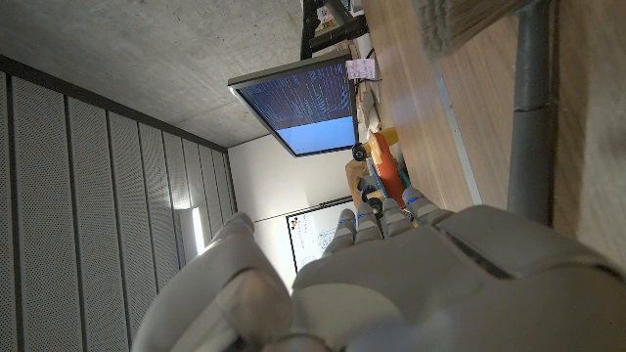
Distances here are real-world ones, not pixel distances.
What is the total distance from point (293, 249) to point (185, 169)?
1.177 metres

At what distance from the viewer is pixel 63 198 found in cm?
107.1

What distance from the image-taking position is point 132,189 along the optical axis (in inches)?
55.83

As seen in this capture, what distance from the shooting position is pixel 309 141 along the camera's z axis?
1.055 metres

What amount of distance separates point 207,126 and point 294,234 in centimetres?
122.3

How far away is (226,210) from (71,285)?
4.304 feet

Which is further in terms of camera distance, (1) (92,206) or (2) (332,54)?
(1) (92,206)

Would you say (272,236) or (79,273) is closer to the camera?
(79,273)

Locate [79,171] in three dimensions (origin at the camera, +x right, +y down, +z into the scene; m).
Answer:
(-1.260, -0.076, 1.165)

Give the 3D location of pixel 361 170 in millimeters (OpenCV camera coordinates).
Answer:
(393, -125, 1801)

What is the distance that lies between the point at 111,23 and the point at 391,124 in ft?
4.229

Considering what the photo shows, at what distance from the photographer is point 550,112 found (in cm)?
12.5

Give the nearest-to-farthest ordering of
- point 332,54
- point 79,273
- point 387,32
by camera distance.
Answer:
point 387,32 → point 332,54 → point 79,273

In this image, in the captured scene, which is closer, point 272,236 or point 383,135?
point 383,135

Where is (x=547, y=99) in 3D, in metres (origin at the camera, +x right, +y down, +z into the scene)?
(0.133, -0.046, 0.124)

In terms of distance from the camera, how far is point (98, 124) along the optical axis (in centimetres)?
131.2

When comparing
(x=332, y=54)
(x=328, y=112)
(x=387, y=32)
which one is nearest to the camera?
(x=387, y=32)

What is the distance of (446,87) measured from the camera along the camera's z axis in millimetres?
245

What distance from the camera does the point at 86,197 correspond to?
3.821 feet

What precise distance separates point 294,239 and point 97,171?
1465 mm

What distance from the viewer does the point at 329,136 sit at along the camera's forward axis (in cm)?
102.2

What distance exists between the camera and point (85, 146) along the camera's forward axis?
121.9cm

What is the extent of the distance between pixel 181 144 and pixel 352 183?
5.080 ft
